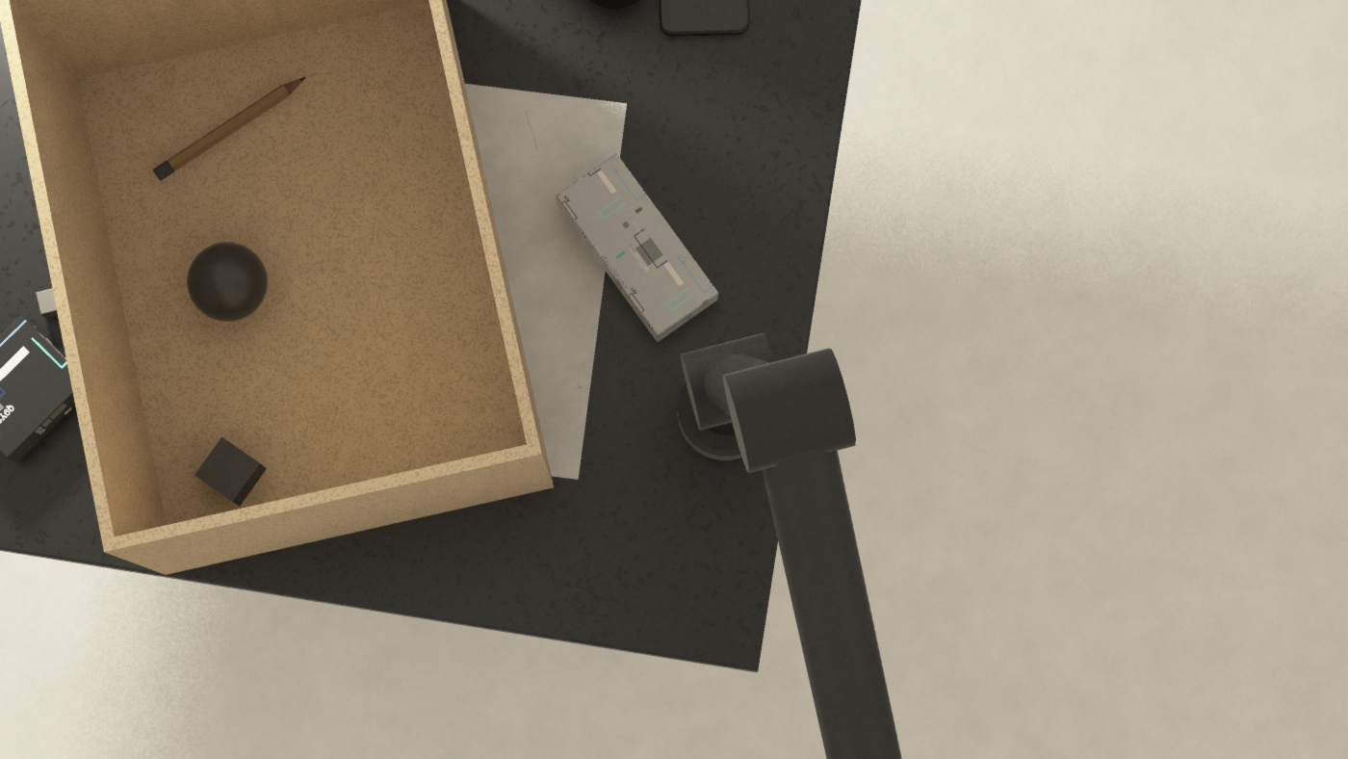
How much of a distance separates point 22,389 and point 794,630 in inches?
40.29

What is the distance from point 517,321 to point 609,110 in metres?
0.18

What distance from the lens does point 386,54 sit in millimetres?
2000

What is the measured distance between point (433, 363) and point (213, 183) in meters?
0.22

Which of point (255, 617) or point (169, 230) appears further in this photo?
point (255, 617)

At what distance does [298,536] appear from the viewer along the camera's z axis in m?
1.90

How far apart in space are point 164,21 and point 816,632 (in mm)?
776

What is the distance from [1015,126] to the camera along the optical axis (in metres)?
2.79

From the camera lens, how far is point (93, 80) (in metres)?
2.00

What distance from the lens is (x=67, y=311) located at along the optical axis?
5.738ft

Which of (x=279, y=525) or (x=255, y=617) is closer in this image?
(x=279, y=525)

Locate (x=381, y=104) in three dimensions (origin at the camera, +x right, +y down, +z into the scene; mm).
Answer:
(-226, -213, 1994)

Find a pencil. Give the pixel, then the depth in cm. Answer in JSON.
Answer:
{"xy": [225, 129], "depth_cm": 198.0}

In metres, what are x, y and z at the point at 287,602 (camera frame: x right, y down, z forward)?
(-0.406, 0.234, 2.708)

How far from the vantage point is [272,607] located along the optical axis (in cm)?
270.7

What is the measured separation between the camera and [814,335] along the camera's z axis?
108.41 inches

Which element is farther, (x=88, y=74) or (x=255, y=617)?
(x=255, y=617)

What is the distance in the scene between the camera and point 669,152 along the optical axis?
1.99m
